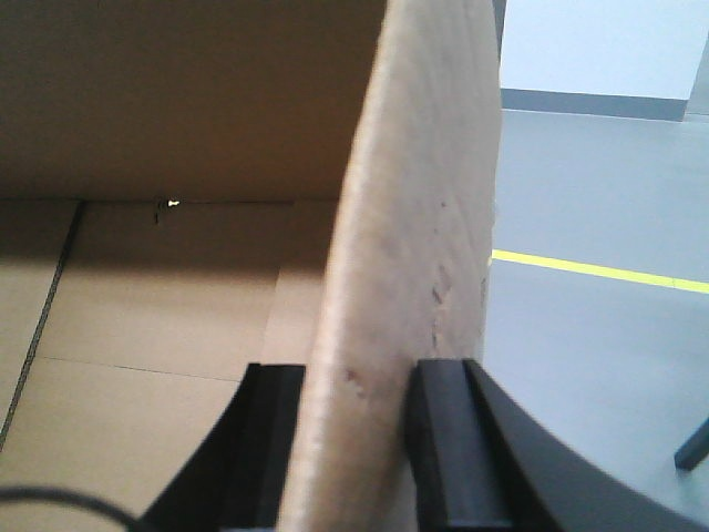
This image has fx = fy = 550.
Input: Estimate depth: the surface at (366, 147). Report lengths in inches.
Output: 3.7 inches
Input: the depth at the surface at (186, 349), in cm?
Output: 36.4 centimetres
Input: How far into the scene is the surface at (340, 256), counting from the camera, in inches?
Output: 3.4 inches
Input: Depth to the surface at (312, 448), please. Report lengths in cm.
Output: 7.6 centimetres
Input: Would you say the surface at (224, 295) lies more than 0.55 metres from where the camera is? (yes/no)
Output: No
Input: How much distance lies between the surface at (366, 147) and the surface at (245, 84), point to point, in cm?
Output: 17.5 centimetres
